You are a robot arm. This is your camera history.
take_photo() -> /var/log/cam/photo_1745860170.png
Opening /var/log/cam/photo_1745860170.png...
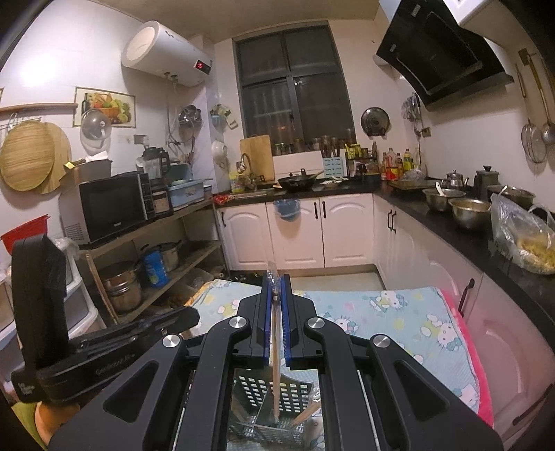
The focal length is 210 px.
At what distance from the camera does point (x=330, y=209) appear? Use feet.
5.1
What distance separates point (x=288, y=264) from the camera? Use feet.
5.8
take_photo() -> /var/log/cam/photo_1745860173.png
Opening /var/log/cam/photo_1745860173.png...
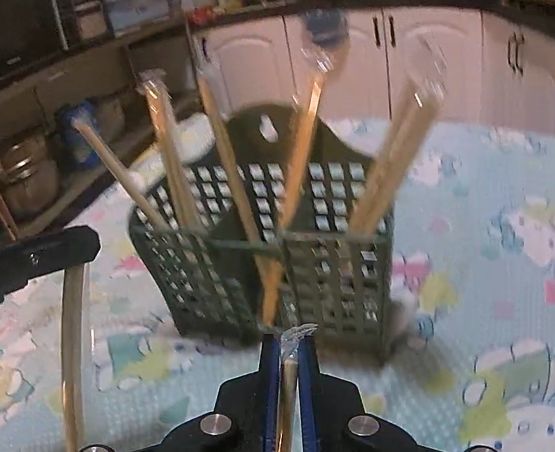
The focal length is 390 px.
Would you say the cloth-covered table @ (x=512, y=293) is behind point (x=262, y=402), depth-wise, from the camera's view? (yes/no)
yes
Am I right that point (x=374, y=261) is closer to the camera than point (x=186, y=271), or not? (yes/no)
yes
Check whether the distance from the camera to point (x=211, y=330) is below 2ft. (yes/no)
yes
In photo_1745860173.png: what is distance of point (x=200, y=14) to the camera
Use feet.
5.0
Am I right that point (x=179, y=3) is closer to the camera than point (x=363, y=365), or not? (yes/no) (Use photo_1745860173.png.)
no
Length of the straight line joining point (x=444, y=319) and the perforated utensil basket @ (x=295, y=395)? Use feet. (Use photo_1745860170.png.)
1.4
